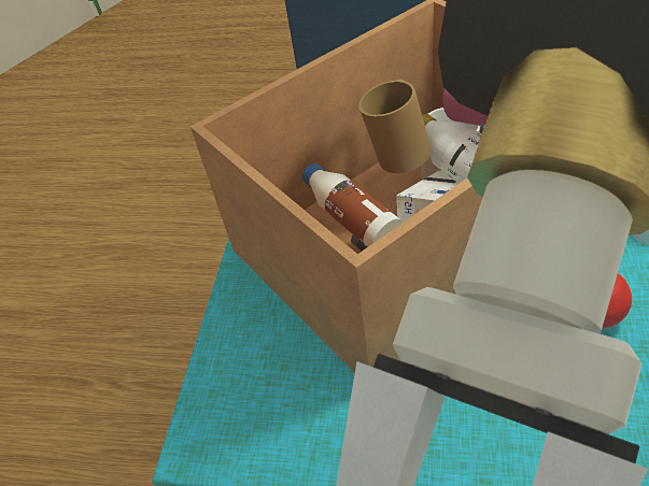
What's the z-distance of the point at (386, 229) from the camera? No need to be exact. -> Roughly 0.73 meters from the viewpoint.
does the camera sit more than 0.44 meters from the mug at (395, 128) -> Yes.
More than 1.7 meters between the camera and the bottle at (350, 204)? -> No.
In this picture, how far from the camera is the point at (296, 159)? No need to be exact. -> It's about 0.83 meters away.
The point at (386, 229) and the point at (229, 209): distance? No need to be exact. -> That's roughly 0.20 meters.
